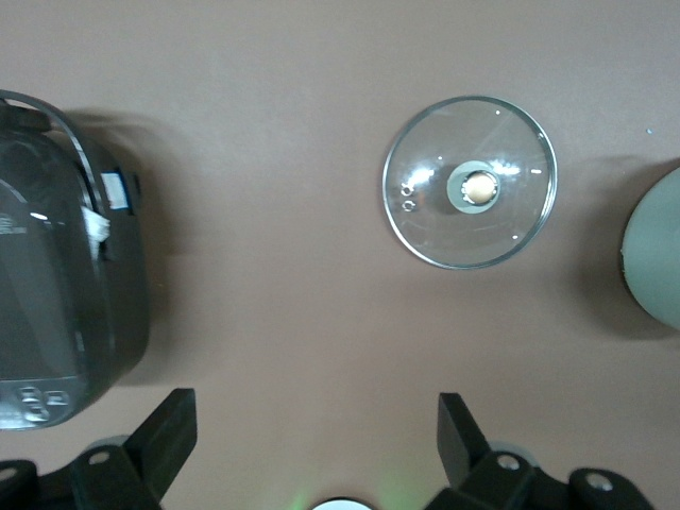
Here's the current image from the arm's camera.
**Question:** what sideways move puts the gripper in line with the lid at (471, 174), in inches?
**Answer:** right: 6.8 in

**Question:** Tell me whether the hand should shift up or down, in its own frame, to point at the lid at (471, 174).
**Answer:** up

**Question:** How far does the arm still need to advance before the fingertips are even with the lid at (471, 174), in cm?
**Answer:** 37.3 cm

